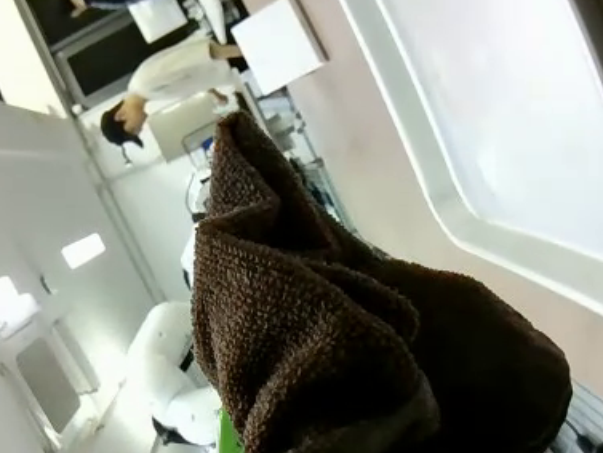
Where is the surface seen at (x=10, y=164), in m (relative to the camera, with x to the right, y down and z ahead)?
(-2.230, -0.511, 4.103)

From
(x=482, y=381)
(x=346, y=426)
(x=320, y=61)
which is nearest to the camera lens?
(x=346, y=426)

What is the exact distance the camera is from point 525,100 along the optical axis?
1.055ft

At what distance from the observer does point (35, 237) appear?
3.976 m

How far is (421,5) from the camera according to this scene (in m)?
0.397

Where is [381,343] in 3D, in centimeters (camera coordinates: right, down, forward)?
(1.6, 2.3, 11.2)

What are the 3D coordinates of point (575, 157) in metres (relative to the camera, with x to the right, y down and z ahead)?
(0.151, -0.039, 0.296)

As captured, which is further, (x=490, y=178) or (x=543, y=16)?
(x=490, y=178)

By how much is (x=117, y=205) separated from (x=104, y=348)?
1.929 metres

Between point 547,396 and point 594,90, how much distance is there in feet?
0.579

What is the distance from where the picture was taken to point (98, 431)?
3.466m

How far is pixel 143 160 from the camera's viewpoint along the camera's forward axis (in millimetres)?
5757

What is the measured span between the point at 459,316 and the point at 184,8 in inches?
222.72

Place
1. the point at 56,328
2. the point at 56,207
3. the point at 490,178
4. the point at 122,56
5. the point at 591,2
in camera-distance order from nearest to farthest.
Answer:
the point at 591,2
the point at 490,178
the point at 56,328
the point at 56,207
the point at 122,56

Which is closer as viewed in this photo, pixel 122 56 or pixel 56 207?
pixel 56 207

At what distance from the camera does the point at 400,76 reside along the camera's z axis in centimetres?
48.2

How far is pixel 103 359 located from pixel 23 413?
1331 millimetres

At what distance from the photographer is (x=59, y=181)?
16.205 ft

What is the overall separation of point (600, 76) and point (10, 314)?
3467 millimetres

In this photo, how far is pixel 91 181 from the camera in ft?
18.527

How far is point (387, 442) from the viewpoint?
0.111m

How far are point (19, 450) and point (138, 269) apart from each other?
10.695ft
